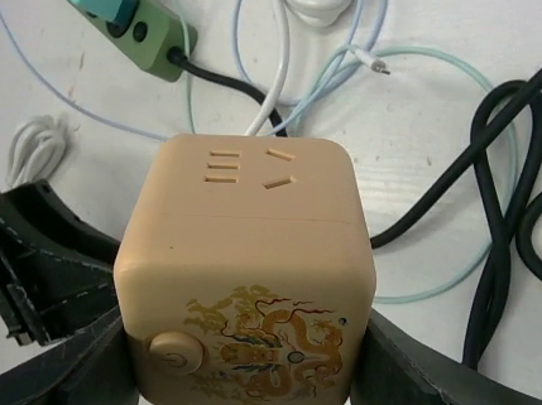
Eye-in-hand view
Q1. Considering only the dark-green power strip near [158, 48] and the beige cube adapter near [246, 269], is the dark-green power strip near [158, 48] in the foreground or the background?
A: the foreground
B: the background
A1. B

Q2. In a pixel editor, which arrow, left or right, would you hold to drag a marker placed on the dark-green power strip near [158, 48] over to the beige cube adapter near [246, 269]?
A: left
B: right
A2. B

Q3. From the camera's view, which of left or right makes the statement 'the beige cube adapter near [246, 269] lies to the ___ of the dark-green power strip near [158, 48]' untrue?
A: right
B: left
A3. B

